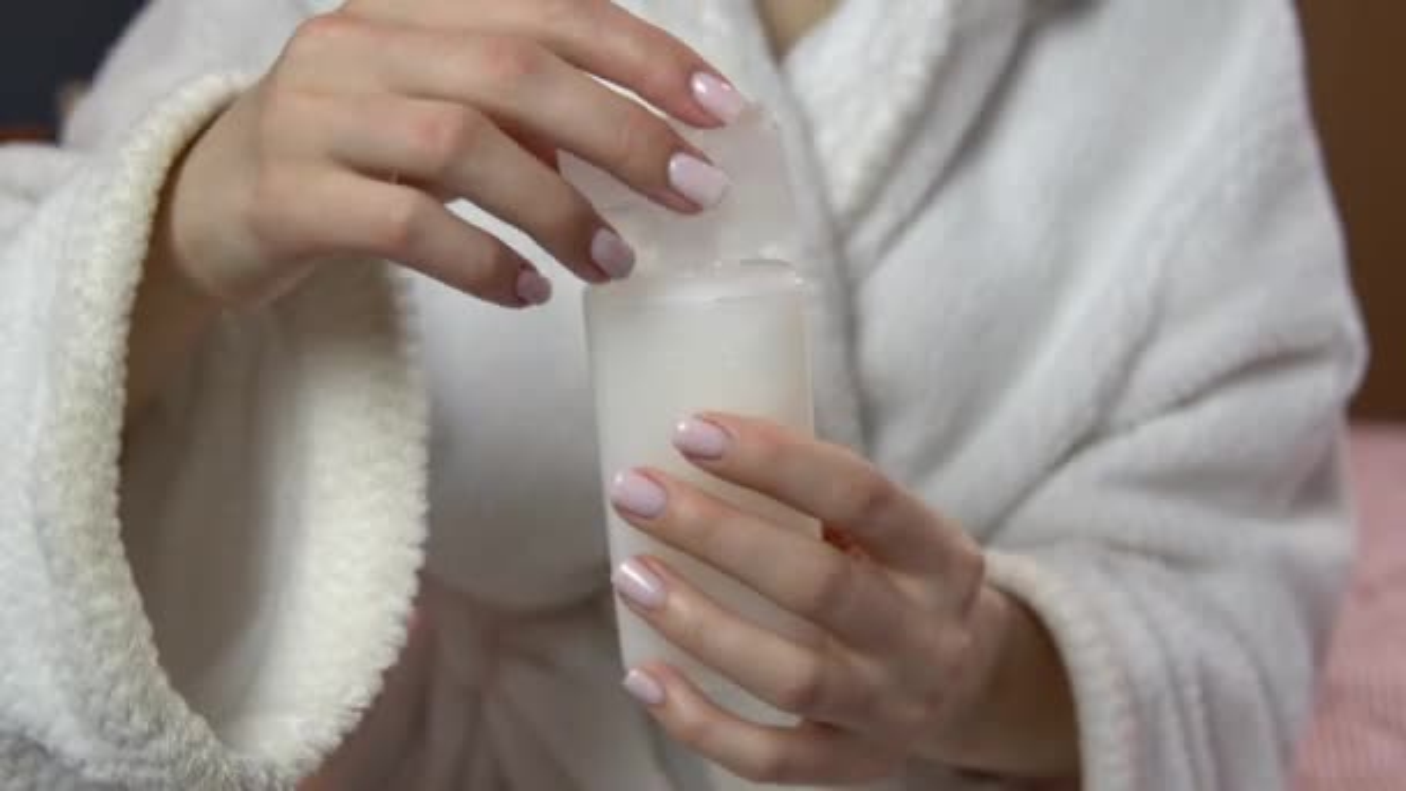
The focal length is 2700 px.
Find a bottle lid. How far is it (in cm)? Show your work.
Location: (720, 225)
Edge pixels: (602, 216), (789, 188)
Apparent span = sqrt((789 - 602)^2 + (216 - 188)^2) = 189 px
Real span: about 5.0 cm
Depth = focal length * real span / apparent span = 2700 * 5.0 / 189 = 71.4 cm
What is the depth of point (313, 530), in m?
0.830
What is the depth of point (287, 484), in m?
0.841
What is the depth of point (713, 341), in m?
0.692
